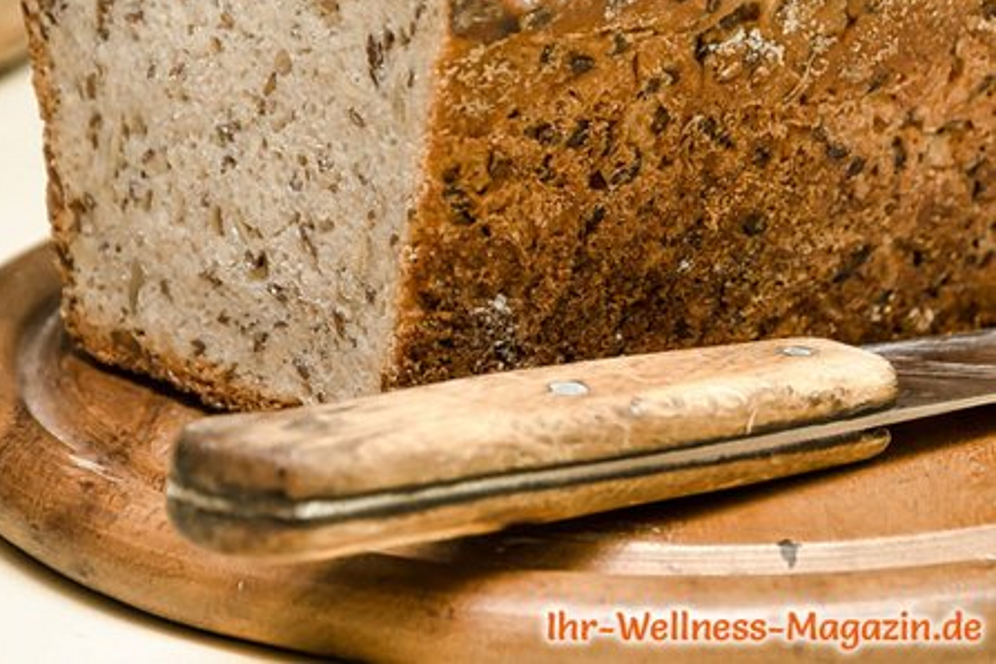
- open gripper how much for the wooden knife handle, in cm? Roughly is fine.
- Somewhere near 2 cm.
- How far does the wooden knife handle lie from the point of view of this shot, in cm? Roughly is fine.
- Estimated at 47 cm.
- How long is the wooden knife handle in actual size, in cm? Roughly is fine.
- Roughly 11 cm.
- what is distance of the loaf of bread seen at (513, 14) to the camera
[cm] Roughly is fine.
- Approximately 50 cm.
